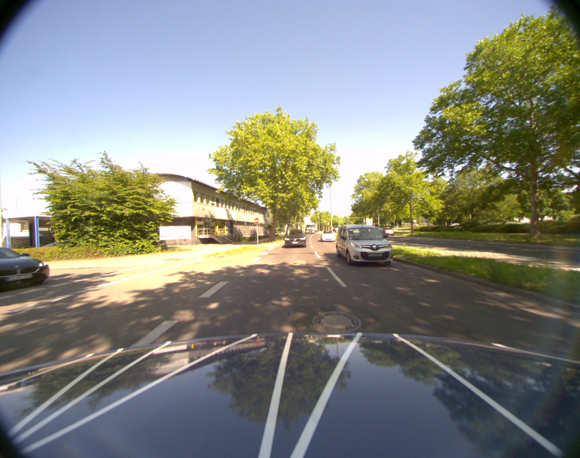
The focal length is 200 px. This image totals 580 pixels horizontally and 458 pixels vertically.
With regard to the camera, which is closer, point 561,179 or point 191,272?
point 191,272

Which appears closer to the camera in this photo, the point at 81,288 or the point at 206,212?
the point at 81,288

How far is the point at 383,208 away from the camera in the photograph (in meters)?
54.6

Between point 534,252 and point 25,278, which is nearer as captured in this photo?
point 25,278

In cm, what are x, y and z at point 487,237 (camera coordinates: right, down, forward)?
(1815, 57, 1879)

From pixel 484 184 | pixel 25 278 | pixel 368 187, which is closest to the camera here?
pixel 25 278

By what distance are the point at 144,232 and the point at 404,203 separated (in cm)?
4253

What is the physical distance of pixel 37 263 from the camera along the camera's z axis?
702 cm

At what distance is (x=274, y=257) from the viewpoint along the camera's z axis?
13.1m

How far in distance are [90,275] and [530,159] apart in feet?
104

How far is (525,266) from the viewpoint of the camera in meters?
5.78

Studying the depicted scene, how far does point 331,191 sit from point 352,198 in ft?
76.5

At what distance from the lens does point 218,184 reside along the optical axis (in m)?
23.8

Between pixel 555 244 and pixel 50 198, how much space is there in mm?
34018

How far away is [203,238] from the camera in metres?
29.8

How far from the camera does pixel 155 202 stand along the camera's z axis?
68.1ft

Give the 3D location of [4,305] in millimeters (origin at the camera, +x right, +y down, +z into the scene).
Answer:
(-7255, 1880, 5159)

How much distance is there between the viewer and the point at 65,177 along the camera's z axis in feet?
53.7

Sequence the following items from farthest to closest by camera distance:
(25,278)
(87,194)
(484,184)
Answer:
(484,184) > (87,194) > (25,278)

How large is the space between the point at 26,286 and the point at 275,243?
782 inches

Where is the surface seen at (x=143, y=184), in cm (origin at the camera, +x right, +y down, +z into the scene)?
(-1387, -439, 1909)

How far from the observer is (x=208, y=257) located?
13.7 m

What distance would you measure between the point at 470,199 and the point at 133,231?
4918cm
